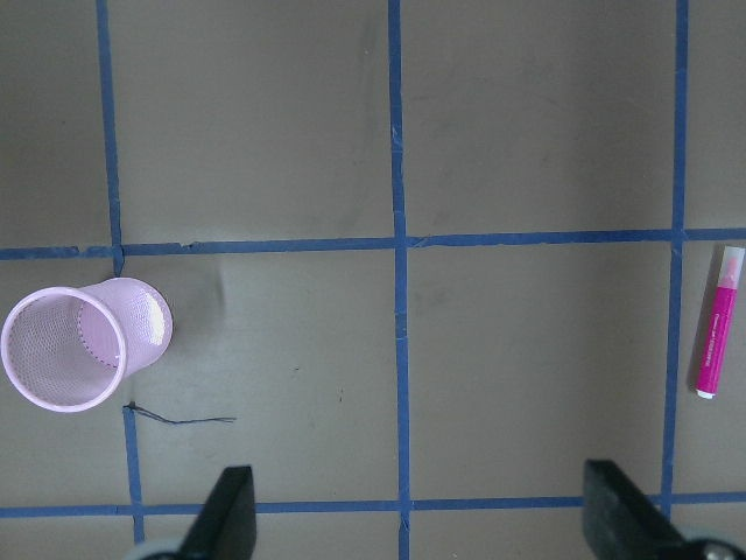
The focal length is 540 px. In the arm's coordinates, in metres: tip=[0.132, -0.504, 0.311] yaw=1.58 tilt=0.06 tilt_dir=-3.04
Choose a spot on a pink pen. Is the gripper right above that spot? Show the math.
Pink pen: at (713, 338)
Where the gripper would land: (394, 330)
Error right in the picture ≈ 0.276 m
Error up in the picture ≈ -0.013 m
Picture right, in the arm's axes = (cos(yaw), sin(yaw)) = (cos(1.58), sin(1.58)) = (-0.009, 1.000)
Picture up, in the arm's axes = (-sin(yaw), cos(yaw)) = (-1.000, -0.009)
Move = error right × picture right + error up × picture up = 0.276 × (-0.009, 1.000) + (-0.013) × (-1.000, -0.009) = (0.011, 0.276) m
New position = tip + move = (0.132, -0.504) + (0.011, 0.276) = (0.143, -0.228) m
Length of the move = √(0.011² + 0.276²) = 0.276 m
Lined up (within 0.02 m)? 0.276 ≥ 0.02, so no
